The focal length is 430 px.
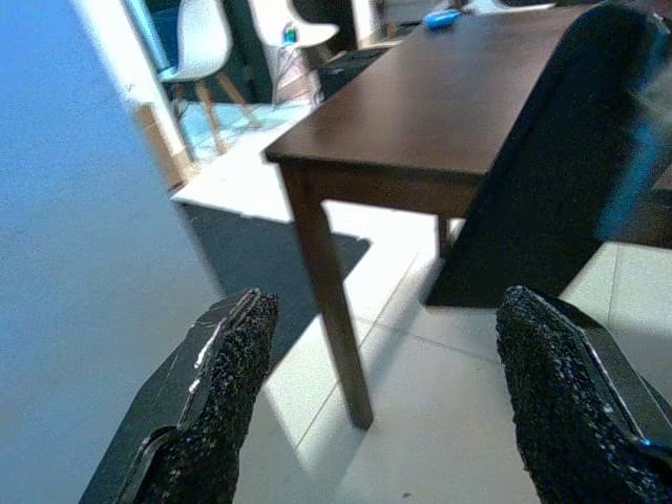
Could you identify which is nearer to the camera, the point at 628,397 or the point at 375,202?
the point at 628,397

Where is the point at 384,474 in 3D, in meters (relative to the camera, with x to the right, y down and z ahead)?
(0.083, 0.431, 0.817)

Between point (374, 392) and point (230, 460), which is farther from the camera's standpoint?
point (374, 392)

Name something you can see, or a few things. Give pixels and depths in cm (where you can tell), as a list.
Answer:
- table leg (330, 306): 68.2 cm
- black case (547, 179)

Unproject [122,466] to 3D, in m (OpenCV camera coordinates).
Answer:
(-0.031, 0.031, 0.061)

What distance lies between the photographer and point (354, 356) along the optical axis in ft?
2.496

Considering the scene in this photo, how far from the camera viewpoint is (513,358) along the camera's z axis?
99 mm

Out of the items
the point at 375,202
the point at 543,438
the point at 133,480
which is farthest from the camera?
the point at 375,202

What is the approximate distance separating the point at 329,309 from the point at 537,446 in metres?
0.609

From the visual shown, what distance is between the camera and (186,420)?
67 millimetres

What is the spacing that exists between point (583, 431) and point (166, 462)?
0.215 feet

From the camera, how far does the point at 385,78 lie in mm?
807

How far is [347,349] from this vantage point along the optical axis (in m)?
0.743

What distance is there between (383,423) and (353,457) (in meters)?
0.093

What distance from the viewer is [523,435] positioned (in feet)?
0.297

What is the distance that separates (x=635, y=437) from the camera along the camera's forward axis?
6.3cm

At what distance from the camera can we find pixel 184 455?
0.211 ft
